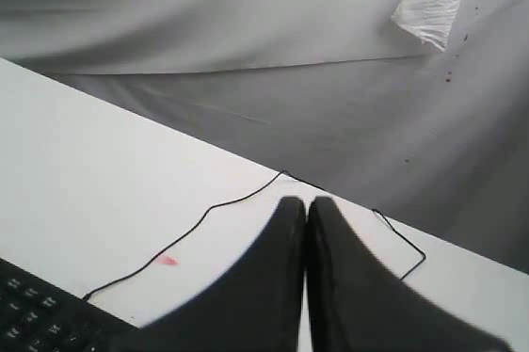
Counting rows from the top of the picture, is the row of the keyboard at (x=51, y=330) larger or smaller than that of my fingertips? Larger
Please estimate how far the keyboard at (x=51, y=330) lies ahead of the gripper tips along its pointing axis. 20.4 cm
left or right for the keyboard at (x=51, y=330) Left
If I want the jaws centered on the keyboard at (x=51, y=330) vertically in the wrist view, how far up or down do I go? Down: 22.1 cm
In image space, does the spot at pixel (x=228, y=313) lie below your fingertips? Yes
